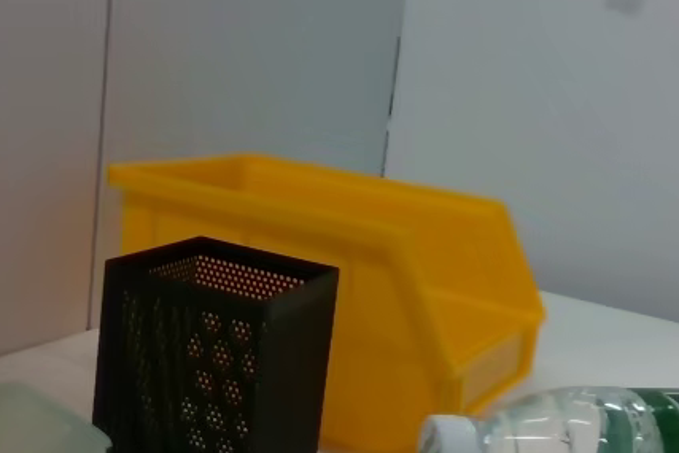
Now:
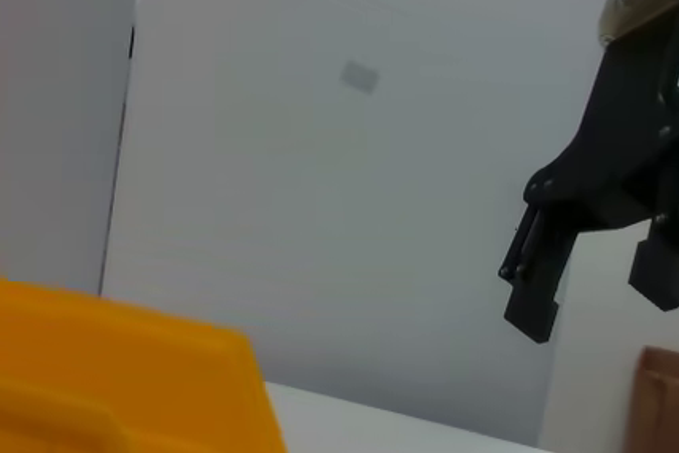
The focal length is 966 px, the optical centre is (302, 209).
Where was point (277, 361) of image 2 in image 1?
[542, 272]
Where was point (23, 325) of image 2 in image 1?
[322, 199]
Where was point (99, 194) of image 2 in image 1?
[379, 121]
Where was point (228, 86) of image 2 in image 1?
[495, 17]
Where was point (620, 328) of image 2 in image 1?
out of view
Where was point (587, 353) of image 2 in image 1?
out of view
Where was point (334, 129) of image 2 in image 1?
[598, 52]
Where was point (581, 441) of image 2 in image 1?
out of view
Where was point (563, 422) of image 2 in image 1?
out of view
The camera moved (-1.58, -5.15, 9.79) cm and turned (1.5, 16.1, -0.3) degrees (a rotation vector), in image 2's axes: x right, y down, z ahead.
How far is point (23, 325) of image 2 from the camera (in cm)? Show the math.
In image 1: (322, 199)
Lens distortion: small
With the camera's turn undone = (322, 199) rotated by (-1.5, -16.1, 0.3) degrees = (45, 224)
Shift in y = 224 - 325 = -101 px
Pixels from centre = 224 - 209 = 15 px
Depth = (focal length * move down - pixels from centre * move ahead) / shift = (966 * (-5.15) - 15 * 9.79) / (-101) = (-4974.9 - 146.85) / (-101) = -5121.75 / (-101) = 50.7 cm
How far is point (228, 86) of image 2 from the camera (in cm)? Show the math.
In image 1: (495, 17)
Lens distortion: small
With the camera's turn undone = (495, 17) rotated by (-1.5, -16.1, 0.3) degrees = (221, 46)
Shift in y = 46 - 86 = -40 px
Pixels from centre = 46 - 209 = -163 px
Depth = (focal length * move down - pixels from centre * move ahead) / shift = (966 * (-5.15) - (-163) * 9.79) / (-40) = (-4974.9 - (-1595.77)) / (-40) = -3379.13 / (-40) = 84.5 cm
